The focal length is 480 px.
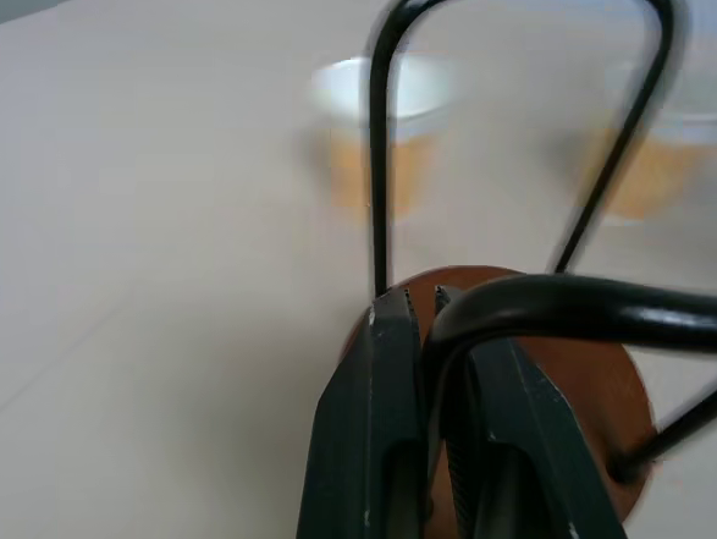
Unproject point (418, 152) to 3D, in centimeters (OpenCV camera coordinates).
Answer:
(3.5, -6.9, 28.1)

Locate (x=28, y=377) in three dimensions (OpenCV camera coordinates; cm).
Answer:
(-16.3, 5.3, 23.9)

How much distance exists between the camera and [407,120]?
26.9 cm

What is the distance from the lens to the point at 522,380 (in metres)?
0.07

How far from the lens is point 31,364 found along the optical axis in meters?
0.24

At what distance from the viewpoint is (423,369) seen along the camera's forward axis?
6.9cm

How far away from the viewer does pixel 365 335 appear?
0.07 m

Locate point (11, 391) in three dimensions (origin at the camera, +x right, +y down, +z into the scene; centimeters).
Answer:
(-16.7, 5.9, 23.4)

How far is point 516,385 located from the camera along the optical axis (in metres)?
0.07

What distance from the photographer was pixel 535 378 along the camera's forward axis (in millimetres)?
69

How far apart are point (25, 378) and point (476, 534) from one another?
0.818 feet

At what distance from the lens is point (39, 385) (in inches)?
9.27

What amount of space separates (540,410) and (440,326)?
17mm

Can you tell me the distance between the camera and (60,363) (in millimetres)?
243

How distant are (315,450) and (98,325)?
23.8cm
